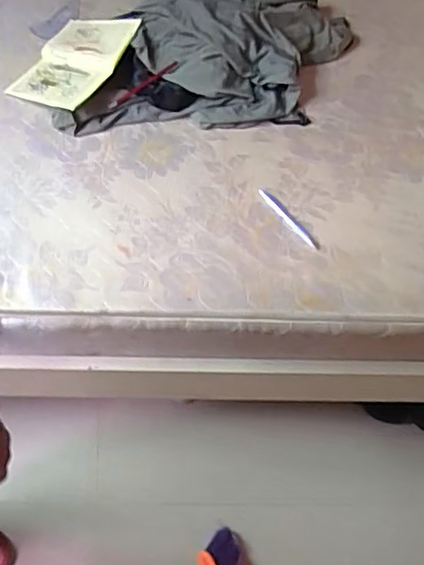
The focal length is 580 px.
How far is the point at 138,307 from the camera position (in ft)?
2.90

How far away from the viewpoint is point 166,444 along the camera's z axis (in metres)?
1.30

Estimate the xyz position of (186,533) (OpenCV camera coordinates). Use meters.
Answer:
(-0.058, 0.518, 1.197)

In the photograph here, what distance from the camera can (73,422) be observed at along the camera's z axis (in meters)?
1.11

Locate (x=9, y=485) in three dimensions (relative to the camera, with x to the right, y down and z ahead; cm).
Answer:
(-39.5, 39.5, 107.4)

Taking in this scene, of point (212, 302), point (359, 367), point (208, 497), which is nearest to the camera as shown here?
point (212, 302)

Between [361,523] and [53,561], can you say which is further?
[361,523]

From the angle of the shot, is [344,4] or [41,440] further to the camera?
[344,4]

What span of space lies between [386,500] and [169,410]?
19.58 inches

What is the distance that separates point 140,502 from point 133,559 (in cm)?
11.4

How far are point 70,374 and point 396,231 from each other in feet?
1.98

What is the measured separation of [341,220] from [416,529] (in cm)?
70.6

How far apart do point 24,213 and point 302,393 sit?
598mm

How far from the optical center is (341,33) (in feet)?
4.01

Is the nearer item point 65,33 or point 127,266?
point 127,266

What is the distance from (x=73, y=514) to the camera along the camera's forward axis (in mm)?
1205

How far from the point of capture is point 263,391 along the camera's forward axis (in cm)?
108.5

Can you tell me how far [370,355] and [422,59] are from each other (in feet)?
2.09

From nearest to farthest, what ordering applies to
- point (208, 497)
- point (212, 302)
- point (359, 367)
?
point (212, 302) → point (359, 367) → point (208, 497)

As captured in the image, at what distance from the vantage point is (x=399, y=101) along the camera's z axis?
1.19 meters

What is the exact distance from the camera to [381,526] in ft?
4.26

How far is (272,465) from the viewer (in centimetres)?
132.6

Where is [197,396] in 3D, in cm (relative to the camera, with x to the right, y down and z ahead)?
(-3.1, 20.6, 105.5)
